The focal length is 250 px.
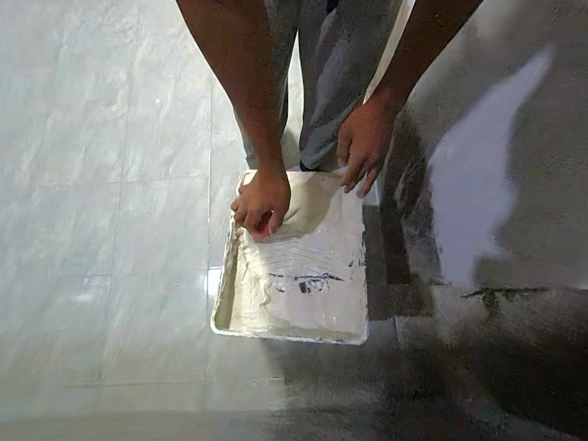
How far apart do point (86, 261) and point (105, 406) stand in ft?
1.77

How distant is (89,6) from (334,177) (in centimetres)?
163.4

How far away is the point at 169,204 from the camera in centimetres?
105.4

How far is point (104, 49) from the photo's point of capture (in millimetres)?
1258

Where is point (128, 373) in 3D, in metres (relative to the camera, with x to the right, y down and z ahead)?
(-0.605, 0.559, 0.920)

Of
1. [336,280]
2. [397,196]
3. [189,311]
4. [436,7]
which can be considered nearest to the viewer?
[436,7]

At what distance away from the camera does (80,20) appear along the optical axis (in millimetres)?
1244

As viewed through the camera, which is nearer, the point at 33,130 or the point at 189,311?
the point at 189,311

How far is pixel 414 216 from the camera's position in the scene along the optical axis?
2.296ft

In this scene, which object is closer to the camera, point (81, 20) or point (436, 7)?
point (436, 7)

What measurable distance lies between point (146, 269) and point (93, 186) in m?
0.44

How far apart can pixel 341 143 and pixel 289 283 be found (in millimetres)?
296

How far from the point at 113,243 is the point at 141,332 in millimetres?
370

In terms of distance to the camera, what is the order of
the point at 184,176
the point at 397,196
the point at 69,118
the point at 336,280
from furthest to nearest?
the point at 69,118, the point at 184,176, the point at 397,196, the point at 336,280

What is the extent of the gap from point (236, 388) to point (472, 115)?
1026 millimetres

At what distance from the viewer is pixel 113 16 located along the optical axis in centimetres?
128.8

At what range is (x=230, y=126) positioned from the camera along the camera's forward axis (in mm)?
1109

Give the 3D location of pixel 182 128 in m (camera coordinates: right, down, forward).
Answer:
(-0.500, -0.416, 1.133)

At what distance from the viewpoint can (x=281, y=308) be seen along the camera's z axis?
0.51 meters

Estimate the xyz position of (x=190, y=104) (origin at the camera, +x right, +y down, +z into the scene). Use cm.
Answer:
(-47.6, -53.3, 115.4)

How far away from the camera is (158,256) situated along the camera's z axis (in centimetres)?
100.9

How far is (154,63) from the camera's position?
4.043ft

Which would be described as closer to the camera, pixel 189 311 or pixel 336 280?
pixel 336 280
